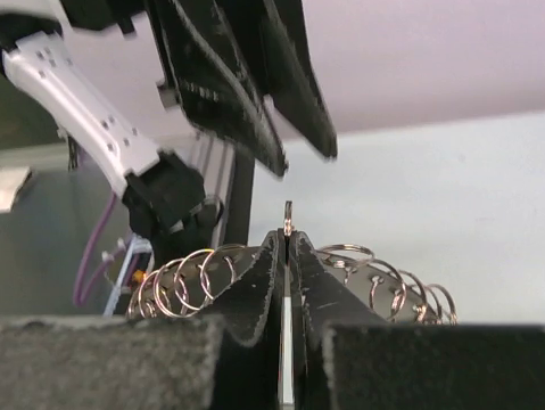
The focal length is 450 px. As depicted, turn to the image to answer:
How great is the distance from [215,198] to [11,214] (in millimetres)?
352

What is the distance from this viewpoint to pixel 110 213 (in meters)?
0.692

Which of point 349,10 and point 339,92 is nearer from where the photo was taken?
point 349,10

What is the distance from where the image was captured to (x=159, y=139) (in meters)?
0.850

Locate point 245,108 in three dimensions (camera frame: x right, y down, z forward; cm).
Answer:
(-1.2, -4.3, 19.7)

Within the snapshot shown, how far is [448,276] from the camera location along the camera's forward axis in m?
0.515

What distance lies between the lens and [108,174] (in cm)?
50.2

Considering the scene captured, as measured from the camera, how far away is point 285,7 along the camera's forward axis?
20.4 cm

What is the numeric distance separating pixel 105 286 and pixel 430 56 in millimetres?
614

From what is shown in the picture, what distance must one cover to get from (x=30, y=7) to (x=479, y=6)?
2.040 ft

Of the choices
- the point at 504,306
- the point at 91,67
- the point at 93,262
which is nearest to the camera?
the point at 504,306

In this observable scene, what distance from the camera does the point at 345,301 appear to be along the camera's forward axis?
8.8 centimetres

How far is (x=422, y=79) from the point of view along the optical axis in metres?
0.752

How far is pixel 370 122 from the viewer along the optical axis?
31.93 inches

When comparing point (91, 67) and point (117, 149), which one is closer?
point (117, 149)

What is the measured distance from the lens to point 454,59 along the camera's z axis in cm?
72.8

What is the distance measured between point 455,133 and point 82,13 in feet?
1.964

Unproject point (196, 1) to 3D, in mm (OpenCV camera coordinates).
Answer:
(-33, -89, 193)

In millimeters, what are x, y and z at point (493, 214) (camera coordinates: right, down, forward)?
(293, 13, 576)

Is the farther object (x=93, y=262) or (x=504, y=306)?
(x=93, y=262)

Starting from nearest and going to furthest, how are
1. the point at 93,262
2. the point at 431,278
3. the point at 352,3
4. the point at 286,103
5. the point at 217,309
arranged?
the point at 217,309 → the point at 286,103 → the point at 431,278 → the point at 93,262 → the point at 352,3

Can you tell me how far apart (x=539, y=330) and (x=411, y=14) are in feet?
2.448

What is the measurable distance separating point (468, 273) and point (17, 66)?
549 mm
